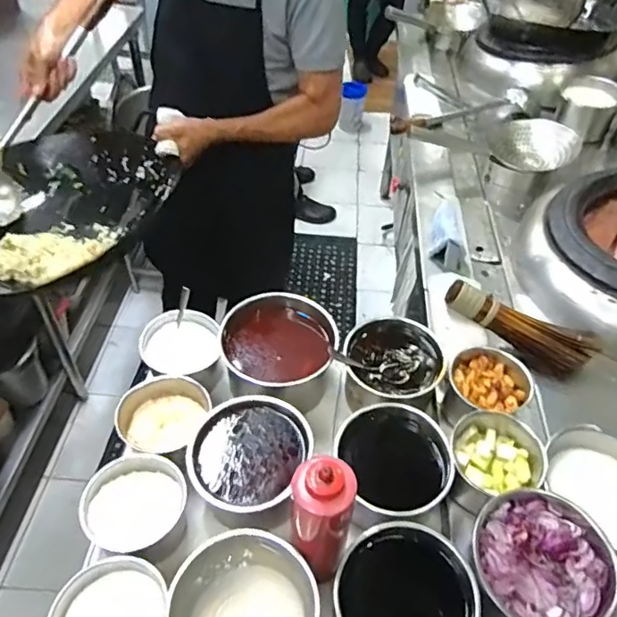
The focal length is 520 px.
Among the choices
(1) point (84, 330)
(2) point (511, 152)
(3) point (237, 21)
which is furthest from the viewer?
(1) point (84, 330)

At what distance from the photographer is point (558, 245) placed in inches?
41.26

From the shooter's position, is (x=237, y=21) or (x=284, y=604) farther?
(x=237, y=21)

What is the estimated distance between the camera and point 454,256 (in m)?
1.011

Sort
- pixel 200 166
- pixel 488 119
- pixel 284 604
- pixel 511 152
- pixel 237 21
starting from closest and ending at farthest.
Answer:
pixel 284 604 → pixel 237 21 → pixel 200 166 → pixel 511 152 → pixel 488 119

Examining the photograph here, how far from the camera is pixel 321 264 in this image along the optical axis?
7.636 ft

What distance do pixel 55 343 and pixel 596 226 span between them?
151.7cm

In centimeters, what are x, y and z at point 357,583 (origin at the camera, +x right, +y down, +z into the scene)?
(7.5, 41.3, 77.1)

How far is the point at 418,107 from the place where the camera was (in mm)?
1556

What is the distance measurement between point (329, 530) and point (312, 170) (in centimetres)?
241.9

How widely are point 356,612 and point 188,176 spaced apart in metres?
0.943

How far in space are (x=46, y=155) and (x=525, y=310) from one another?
1014mm

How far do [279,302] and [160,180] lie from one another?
1.199 ft

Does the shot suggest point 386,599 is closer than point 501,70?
Yes

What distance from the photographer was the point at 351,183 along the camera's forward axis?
9.102 feet

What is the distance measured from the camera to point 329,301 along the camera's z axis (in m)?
2.195

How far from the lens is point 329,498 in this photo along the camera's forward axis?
532 millimetres

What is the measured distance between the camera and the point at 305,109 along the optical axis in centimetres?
104.8

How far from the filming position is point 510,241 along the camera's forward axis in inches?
47.64

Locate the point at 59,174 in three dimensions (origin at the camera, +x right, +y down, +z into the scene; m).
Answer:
(-0.493, -0.266, 1.074)

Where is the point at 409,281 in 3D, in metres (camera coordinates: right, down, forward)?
(0.234, -0.061, 1.181)

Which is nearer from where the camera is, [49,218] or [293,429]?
[293,429]

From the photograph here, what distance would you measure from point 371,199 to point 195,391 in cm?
206.9
